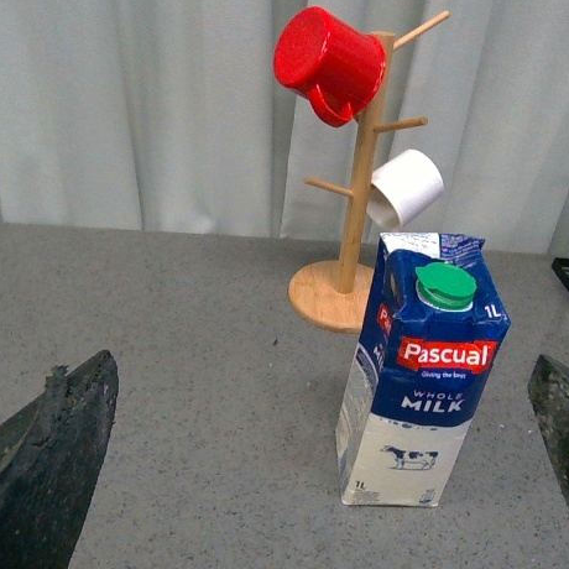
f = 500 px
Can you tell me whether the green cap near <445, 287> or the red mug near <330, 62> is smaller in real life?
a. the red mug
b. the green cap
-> b.
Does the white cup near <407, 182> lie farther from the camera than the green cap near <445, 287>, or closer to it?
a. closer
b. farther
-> b.
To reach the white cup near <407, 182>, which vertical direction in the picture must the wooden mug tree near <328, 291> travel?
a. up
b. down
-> a.
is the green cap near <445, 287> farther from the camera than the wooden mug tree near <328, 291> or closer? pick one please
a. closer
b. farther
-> a.
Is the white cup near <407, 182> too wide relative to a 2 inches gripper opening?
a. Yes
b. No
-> a.
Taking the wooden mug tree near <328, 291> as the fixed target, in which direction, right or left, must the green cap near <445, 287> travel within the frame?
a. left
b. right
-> a.
